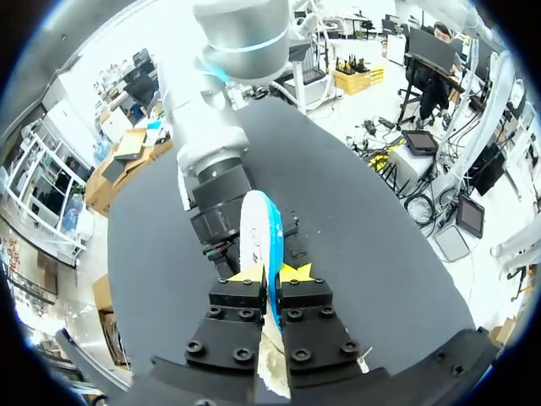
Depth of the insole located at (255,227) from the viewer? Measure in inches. 5.3 inches from the camera.
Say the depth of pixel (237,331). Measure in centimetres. Its depth is about 6.0 centimetres.
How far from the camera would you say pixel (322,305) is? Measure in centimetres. Pixel (322,305) sits about 7.9 centimetres away.
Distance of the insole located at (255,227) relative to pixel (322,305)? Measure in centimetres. Straight line: 7.6 centimetres.
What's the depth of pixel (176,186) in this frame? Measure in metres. I'd estimate 0.389 metres.
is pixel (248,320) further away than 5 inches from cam no
